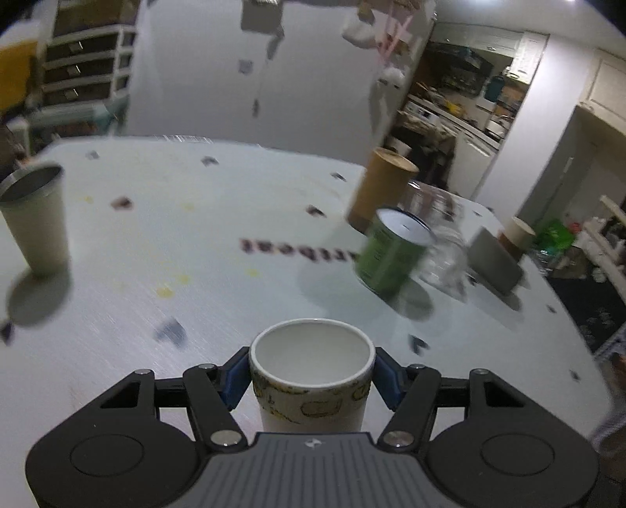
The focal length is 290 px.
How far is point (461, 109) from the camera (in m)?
2.286
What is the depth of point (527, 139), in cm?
134.6
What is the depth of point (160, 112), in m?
0.908
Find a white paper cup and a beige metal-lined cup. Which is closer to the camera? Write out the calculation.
White paper cup: at (312, 367), depth ≈ 12.7 cm
Beige metal-lined cup: at (387, 175), depth ≈ 36.7 cm
Compare the depths: 12.7 < 36.7
Answer: white paper cup
